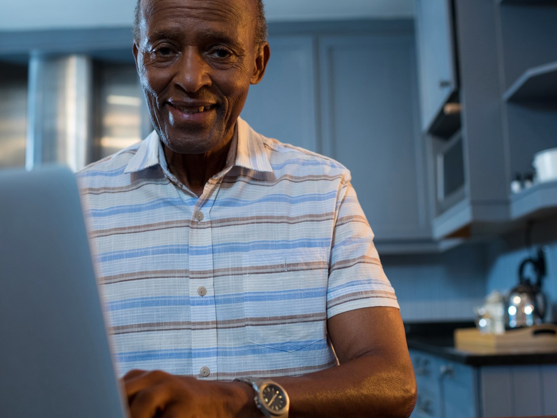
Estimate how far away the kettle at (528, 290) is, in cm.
231.8
